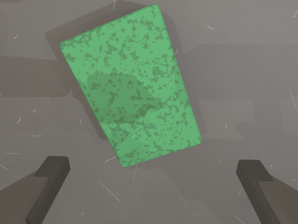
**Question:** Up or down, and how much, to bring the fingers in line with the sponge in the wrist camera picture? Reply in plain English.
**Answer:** About 0.6 inches up.

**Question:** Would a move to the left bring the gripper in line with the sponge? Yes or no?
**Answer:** yes

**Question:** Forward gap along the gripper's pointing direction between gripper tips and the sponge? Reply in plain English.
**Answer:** Something like 2.4 inches.

